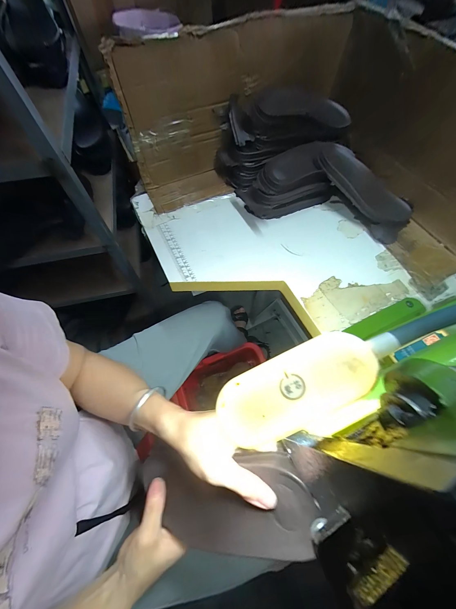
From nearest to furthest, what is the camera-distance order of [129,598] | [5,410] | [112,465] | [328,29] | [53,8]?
[5,410] < [129,598] < [112,465] < [328,29] < [53,8]

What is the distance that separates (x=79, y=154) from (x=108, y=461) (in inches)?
31.44

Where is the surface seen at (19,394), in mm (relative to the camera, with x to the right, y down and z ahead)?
(-191, 83, 215)

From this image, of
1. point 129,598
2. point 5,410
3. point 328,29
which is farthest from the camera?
point 328,29

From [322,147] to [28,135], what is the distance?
551mm

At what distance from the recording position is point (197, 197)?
0.55 meters

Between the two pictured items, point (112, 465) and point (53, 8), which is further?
point (53, 8)

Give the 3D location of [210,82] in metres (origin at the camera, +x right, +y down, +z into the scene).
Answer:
(-0.034, -0.431, 0.455)

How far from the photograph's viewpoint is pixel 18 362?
21.7 centimetres

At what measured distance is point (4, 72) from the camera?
323 mm

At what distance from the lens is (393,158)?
1.743 feet

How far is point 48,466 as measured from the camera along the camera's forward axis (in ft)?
0.77

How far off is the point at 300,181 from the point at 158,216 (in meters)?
0.31

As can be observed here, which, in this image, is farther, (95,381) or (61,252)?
(61,252)

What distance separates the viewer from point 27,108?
36.1 centimetres

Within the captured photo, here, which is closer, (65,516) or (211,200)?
(65,516)

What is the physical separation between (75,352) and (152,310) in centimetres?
70.9

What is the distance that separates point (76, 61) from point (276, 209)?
0.73m

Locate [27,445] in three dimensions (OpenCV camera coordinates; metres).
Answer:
(-0.183, 0.129, 0.214)

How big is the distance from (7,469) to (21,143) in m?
0.50

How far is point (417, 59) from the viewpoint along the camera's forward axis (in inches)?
16.61

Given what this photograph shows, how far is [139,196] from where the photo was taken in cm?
54.0

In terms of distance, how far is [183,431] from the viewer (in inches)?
9.65
